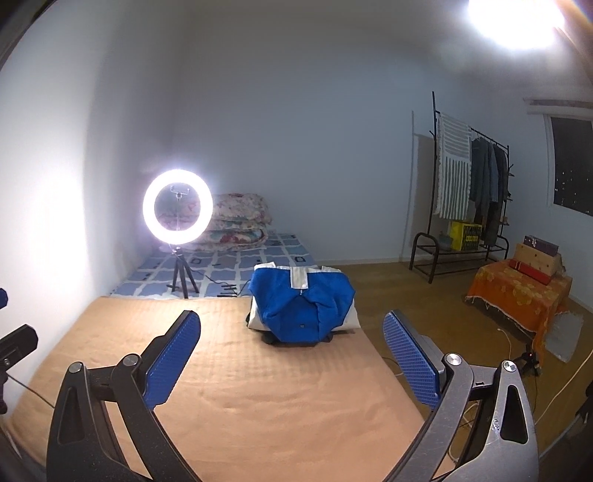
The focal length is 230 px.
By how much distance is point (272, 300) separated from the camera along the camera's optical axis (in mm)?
556

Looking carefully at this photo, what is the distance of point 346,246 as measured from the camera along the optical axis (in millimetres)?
1986

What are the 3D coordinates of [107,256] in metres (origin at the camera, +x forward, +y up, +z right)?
(0.766, -0.042, -0.831)

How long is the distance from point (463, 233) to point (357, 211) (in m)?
1.045

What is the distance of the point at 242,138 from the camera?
5.244 ft

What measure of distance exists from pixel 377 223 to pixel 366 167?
1.706ft

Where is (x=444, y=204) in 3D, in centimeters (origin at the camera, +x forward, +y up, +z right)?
(162.2, 36.4, 128.7)

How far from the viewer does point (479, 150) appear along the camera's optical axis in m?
1.458

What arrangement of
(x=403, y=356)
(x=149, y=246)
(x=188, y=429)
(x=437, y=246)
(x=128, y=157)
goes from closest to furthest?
1. (x=403, y=356)
2. (x=188, y=429)
3. (x=128, y=157)
4. (x=149, y=246)
5. (x=437, y=246)

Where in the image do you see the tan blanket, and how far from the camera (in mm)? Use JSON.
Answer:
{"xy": [237, 389], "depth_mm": 384}

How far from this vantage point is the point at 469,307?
121.4 centimetres

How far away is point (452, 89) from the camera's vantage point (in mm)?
1709

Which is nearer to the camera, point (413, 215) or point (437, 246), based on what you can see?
point (437, 246)

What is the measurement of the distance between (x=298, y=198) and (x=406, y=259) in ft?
4.225

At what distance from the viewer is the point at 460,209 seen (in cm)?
166.0

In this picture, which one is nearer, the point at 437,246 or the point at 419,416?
the point at 419,416

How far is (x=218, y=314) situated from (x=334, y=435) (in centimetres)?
48.1

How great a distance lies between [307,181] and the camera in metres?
1.781
